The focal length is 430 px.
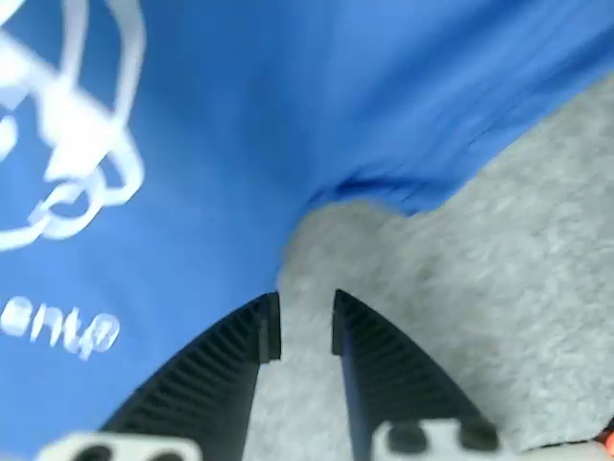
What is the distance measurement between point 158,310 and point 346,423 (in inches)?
4.65

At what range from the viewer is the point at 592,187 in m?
0.180

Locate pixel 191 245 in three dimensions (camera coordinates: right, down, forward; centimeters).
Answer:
(-4.5, 0.5, 17.3)

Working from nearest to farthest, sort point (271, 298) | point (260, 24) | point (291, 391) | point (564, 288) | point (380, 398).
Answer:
point (380, 398) < point (271, 298) < point (260, 24) < point (564, 288) < point (291, 391)

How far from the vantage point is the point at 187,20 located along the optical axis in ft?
0.489

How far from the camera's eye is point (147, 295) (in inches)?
7.19

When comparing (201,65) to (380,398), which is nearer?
(380,398)

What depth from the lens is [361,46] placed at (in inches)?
5.73

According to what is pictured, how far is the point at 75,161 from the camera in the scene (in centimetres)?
17.1

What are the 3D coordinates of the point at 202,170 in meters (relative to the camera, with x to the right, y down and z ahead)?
(-0.040, -0.024, 0.168)

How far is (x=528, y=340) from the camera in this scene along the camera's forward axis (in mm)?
210

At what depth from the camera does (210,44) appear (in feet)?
0.495

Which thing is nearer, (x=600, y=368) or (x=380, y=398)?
(x=380, y=398)

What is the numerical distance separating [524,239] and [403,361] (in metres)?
0.119

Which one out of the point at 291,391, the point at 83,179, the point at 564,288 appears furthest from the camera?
the point at 291,391

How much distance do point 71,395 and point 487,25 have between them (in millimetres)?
230

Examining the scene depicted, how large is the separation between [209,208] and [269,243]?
0.028 meters

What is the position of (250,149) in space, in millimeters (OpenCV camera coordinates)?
(-20, -31, 163)

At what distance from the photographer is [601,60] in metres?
0.159

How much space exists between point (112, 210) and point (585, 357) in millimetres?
231

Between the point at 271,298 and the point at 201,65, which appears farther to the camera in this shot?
the point at 201,65

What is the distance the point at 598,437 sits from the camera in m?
0.235

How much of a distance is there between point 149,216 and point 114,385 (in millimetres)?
86
